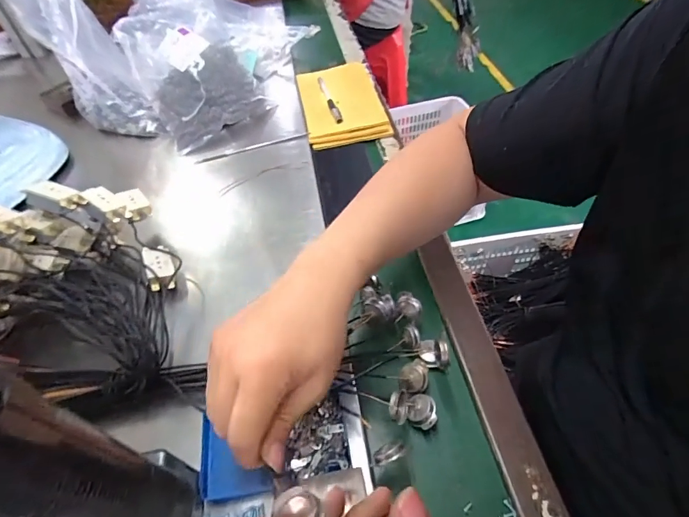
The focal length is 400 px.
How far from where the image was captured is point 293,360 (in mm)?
233

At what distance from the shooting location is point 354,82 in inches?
29.94

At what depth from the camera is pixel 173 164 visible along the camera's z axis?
0.616m

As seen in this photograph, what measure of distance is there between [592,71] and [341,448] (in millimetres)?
330

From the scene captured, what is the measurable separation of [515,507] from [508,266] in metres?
0.937

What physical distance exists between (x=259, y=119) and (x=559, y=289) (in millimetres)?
775

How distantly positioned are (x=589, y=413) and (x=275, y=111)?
0.591m

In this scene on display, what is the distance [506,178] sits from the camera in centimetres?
36.2

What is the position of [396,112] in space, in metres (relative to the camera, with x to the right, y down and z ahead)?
(0.202, -0.563, 1.554)

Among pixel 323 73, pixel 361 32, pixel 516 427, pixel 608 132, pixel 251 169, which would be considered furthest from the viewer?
pixel 361 32

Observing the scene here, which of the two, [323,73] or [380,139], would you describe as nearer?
[380,139]

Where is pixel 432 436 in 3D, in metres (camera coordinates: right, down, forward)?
(0.076, 0.154, 0.349)

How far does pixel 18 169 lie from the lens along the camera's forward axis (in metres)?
0.542

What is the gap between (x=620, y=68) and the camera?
0.263 m

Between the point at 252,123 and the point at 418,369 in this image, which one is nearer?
the point at 418,369

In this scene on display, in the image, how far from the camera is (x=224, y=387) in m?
0.237

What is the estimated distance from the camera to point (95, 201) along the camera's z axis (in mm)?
414

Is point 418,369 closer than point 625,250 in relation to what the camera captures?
No

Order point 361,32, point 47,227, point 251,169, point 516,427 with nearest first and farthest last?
1. point 516,427
2. point 47,227
3. point 251,169
4. point 361,32

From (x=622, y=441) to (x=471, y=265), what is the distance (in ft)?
2.847

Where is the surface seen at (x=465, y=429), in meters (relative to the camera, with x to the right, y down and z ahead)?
(0.106, 0.149, 0.352)

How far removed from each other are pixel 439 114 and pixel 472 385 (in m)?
1.472

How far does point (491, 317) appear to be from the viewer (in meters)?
0.932
